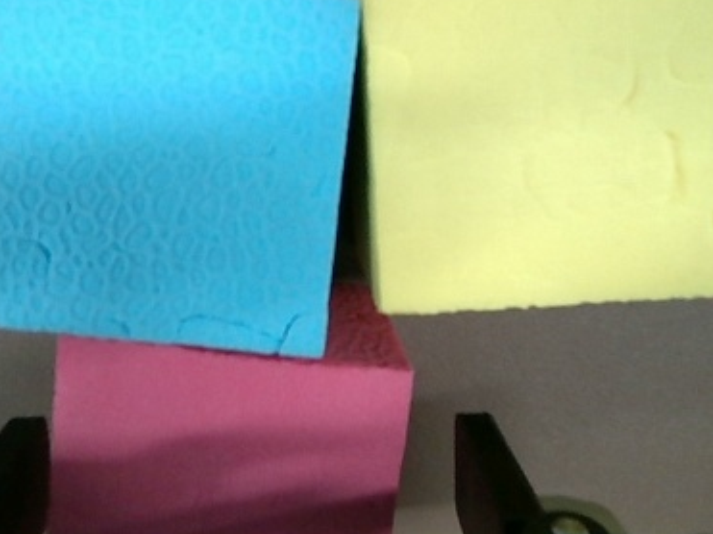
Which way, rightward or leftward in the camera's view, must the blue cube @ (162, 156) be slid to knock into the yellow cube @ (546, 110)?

Rightward.

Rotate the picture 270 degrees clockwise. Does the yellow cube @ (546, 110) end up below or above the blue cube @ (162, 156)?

Above.

